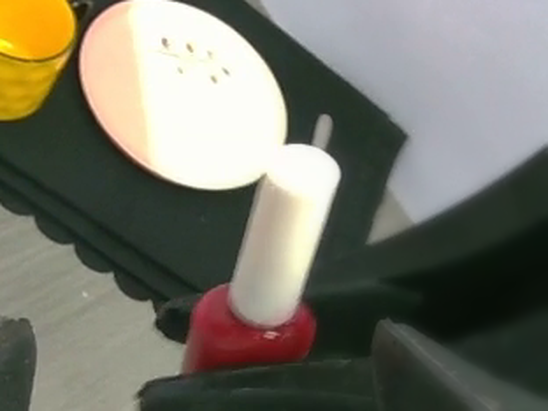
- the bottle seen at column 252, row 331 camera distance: 16.7 cm
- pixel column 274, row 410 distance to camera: 17.1 cm
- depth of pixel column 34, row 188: 52.3 cm
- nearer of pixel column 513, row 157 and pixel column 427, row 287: Pixel column 427, row 287
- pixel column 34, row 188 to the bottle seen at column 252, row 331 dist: 40.2 cm
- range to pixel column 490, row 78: 70.8 cm
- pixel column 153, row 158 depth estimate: 59.0 cm
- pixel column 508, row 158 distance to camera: 72.6 cm
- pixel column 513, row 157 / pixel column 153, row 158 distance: 36.9 cm
